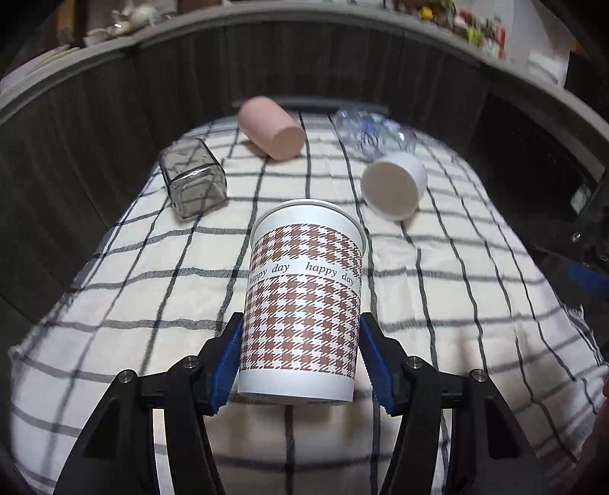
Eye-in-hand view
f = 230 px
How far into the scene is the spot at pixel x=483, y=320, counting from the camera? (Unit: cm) 17.3
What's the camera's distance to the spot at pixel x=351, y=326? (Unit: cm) 9.7
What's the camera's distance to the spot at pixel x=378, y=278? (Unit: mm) 200
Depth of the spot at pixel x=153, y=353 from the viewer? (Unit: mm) 146
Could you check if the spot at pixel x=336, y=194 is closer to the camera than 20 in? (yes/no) Yes.
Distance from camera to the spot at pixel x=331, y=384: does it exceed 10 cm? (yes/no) No.
